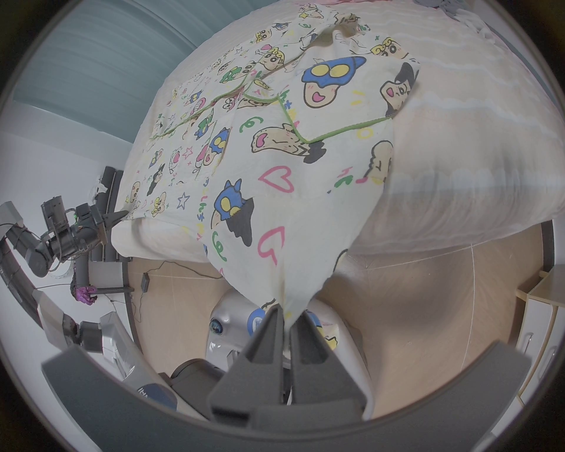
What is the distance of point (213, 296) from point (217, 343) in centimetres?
43.8

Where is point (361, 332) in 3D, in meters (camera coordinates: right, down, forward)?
(0.261, 0.349, 0.402)

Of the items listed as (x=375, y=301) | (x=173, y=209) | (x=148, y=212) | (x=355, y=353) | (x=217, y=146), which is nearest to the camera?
(x=217, y=146)

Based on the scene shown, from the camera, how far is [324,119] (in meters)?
0.10

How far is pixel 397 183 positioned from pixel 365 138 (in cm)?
4.0

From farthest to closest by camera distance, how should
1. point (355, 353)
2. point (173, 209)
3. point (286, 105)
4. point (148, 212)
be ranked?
point (355, 353) > point (148, 212) > point (173, 209) > point (286, 105)

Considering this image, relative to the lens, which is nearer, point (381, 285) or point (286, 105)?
point (286, 105)

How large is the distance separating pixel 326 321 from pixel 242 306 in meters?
0.21

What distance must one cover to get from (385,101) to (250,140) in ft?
0.37

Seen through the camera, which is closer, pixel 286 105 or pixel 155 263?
pixel 286 105

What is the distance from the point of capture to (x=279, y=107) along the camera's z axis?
11.8 cm

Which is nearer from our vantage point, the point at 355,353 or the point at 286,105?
the point at 286,105

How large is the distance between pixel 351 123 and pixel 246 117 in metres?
0.10

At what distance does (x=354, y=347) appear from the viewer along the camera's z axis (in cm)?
25.3

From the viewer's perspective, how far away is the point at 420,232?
0.10 metres

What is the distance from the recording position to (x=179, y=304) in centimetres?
86.5

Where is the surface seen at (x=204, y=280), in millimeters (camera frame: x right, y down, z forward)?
(-442, 314, 786)

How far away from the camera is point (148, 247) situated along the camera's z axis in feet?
0.98

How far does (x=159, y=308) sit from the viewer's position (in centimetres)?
99.7

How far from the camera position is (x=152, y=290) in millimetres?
1073

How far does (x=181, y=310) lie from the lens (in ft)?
2.79

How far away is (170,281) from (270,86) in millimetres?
1280

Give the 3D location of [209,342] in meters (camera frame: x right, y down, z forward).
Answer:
(-0.215, 0.348, 0.358)
